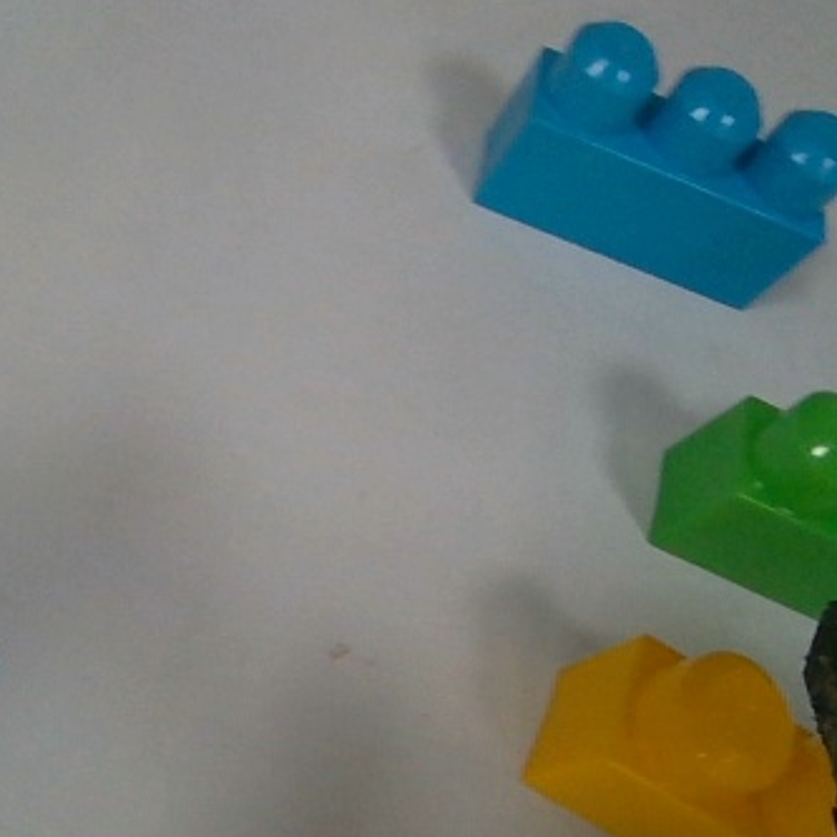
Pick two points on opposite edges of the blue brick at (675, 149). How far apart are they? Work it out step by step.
Physical size ≈ 6.0 cm
Edge pixels: (626, 263), (710, 69)
Size in pixels = √((710 − 626)² + (263 − 69)²) = 211 px
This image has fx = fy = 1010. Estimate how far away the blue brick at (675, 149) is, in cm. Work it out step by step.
Distance = focal length × physical size ÷ size in pixels = 1010 × 6.0 ÷ 211 = 28.7 cm
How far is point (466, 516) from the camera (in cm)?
25.6
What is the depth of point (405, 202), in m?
0.30
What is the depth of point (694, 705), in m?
0.19
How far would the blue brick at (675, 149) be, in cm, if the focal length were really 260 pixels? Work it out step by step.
Distance = focal length × physical size ÷ size in pixels = 260 × 6.0 ÷ 211 = 7.4 cm
